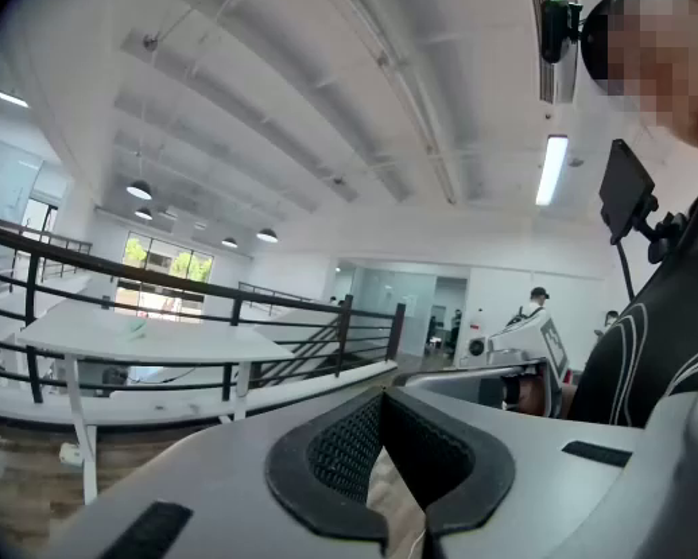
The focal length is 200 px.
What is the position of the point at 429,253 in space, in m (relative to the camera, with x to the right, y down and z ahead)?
(1.487, -0.491, 3.598)

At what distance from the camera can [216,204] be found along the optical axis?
5.71 meters

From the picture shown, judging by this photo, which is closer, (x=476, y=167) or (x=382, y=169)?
(x=476, y=167)

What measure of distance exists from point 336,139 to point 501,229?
3.12 metres

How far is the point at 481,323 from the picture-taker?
8.567 feet

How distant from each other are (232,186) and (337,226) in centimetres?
303.9

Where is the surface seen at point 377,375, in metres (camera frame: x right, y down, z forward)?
(0.414, 1.446, 2.860)

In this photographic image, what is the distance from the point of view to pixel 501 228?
282.1 cm

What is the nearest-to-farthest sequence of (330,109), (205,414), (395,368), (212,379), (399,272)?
1. (205,414)
2. (212,379)
3. (330,109)
4. (395,368)
5. (399,272)

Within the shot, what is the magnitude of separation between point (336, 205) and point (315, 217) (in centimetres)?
78.0

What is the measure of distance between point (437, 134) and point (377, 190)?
2170mm

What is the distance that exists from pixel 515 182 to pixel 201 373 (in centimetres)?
446.9

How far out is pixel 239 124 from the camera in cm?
288.3

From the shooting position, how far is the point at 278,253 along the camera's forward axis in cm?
656.4

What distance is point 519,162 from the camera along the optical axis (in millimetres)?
1978

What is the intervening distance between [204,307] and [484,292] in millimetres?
8586

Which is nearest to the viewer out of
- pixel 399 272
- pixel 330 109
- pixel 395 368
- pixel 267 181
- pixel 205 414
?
pixel 205 414

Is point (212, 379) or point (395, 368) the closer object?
point (212, 379)

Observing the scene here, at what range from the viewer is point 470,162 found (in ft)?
7.83

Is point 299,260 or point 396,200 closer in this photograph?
point 396,200

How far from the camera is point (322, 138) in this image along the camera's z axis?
3.00 m

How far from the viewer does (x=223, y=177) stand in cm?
446.2

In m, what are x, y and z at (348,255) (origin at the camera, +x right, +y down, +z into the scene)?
(-0.020, -0.569, 4.758)
